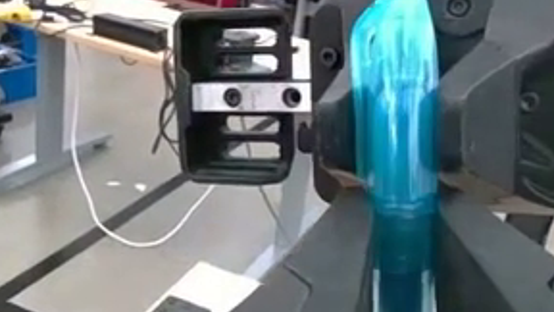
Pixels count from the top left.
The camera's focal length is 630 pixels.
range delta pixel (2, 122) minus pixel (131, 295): 1.0 metres.
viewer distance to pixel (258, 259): 2.5 metres.
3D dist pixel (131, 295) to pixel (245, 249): 0.5 metres.
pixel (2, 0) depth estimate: 2.5 metres.
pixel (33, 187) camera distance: 2.9 metres.
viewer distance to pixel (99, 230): 2.6 metres.
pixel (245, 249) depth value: 2.6 metres.
